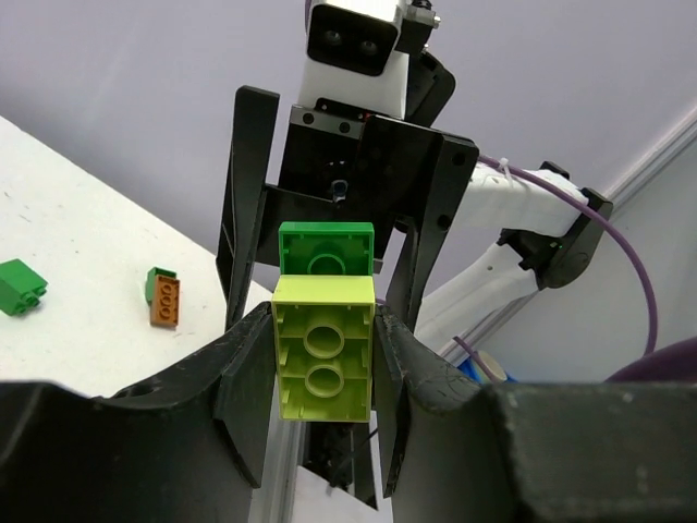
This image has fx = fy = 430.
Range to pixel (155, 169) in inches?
29.1 in

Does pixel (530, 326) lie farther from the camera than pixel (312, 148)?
yes

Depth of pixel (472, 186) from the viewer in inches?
14.8 in

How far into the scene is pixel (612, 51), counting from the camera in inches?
26.3 in

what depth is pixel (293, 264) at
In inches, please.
5.9 in

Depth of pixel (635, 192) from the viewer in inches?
29.1 in

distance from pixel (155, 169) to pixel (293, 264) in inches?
27.0 in

